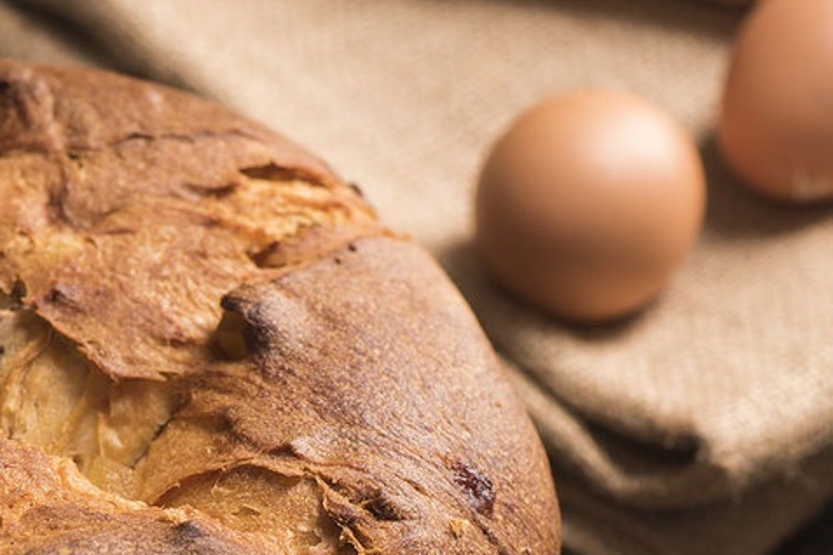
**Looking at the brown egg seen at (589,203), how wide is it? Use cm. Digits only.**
4.4

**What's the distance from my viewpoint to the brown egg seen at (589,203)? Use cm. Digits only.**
50.4

